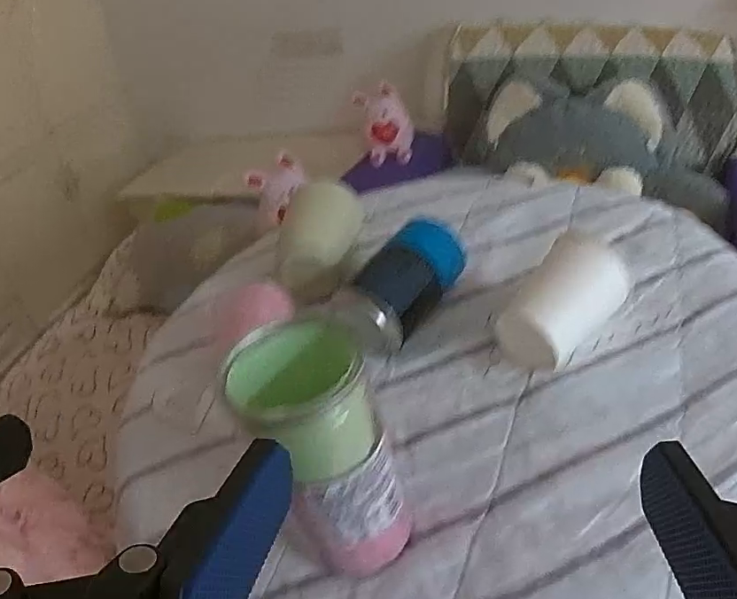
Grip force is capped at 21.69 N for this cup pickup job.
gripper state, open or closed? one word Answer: Open
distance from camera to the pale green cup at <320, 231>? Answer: 0.483 meters.
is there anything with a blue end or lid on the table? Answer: Yes, there's a dark cylindrical item with a blue end lying on it.
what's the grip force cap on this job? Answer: 21.69 N
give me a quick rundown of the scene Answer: A round table with a pale striped cover holds several cups and a dark cylindrical item. Behind it are pink pig-like toys and a large grey plush with pale ears. The image is a bit blurry and the gripper jaws show at the bottom.
